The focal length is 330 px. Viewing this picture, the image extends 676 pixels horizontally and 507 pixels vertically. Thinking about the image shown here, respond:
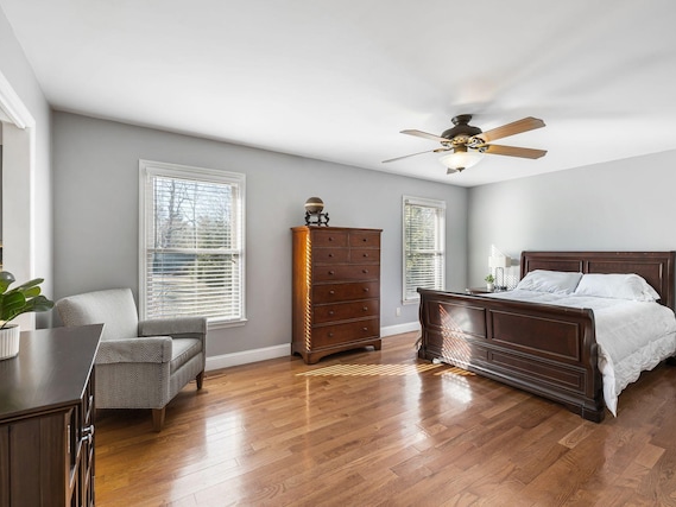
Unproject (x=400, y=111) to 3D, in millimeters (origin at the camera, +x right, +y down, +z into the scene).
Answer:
(531, -1210, 2847)

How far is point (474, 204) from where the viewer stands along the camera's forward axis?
19.7ft

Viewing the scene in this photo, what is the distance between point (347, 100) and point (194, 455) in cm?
273

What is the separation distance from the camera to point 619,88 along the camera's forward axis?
8.04 feet

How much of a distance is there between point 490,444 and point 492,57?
8.09 feet

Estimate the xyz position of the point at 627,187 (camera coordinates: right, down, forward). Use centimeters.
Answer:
(363, -84, 428)

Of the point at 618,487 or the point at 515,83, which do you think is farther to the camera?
the point at 515,83

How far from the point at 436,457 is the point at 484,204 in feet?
15.5

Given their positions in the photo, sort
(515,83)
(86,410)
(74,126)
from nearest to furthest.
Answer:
(86,410)
(515,83)
(74,126)

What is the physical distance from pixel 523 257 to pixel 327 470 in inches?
178

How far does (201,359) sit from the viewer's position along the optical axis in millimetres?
2935

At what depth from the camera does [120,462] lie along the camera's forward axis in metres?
1.99

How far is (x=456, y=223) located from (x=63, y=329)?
5.64 meters

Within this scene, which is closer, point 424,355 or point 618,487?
point 618,487

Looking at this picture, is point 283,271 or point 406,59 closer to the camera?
point 406,59

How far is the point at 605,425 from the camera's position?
2500mm

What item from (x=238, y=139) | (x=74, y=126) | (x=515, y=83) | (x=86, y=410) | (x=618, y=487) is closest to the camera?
(x=86, y=410)

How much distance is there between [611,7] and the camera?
64.4 inches

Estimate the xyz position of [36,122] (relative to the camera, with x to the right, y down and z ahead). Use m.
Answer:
(-2.06, -0.89, 2.23)

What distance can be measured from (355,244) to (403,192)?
1.56 meters

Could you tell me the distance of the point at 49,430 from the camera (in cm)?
78

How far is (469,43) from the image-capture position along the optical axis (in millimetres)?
1929

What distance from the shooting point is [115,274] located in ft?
9.96
